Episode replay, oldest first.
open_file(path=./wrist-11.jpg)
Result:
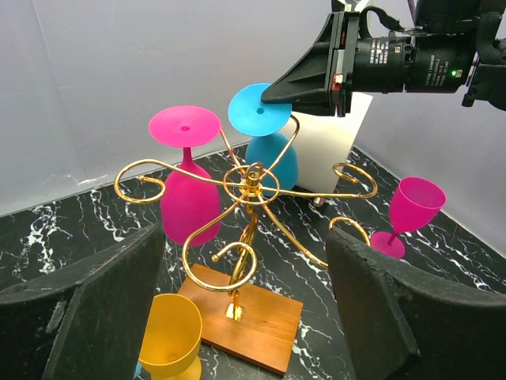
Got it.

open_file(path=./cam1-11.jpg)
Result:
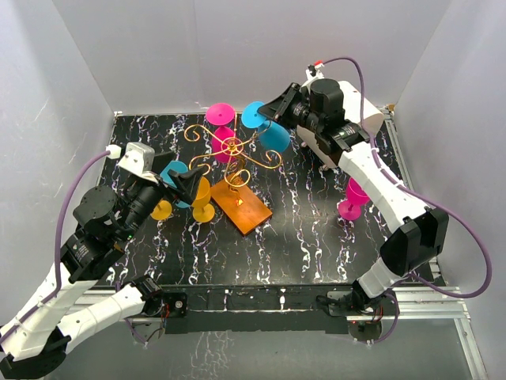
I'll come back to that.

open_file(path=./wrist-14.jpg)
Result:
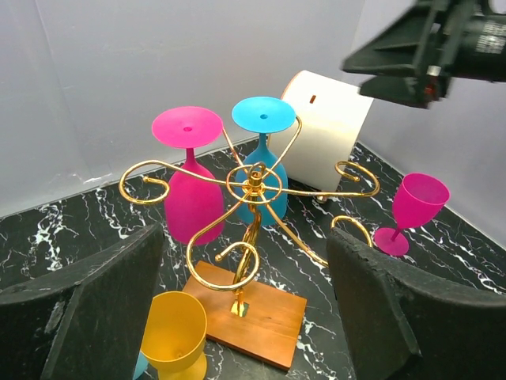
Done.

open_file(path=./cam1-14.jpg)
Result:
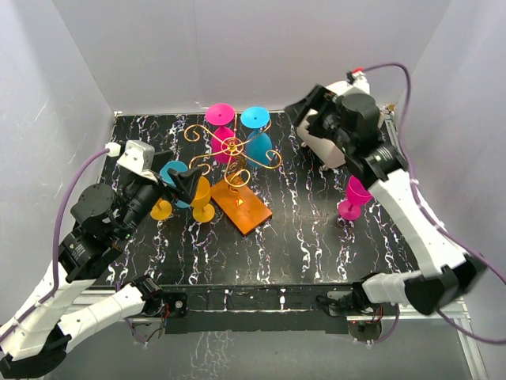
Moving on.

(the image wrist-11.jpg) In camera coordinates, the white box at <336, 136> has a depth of 59.1 centimeters.
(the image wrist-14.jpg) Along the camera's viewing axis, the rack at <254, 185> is 30.8 centimeters out.
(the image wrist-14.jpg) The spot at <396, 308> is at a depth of 7.8 centimeters.
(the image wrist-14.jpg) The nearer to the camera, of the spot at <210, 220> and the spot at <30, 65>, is the spot at <210, 220>.
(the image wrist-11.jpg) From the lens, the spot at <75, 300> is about 7.4 centimeters away.
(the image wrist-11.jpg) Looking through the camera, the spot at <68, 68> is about 58.1 centimeters away.
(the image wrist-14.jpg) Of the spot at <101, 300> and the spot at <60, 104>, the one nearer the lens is the spot at <101, 300>.
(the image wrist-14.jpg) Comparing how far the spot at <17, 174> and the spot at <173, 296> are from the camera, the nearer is the spot at <173, 296>.
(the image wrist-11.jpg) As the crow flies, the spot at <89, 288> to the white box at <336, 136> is 56.8 centimeters.
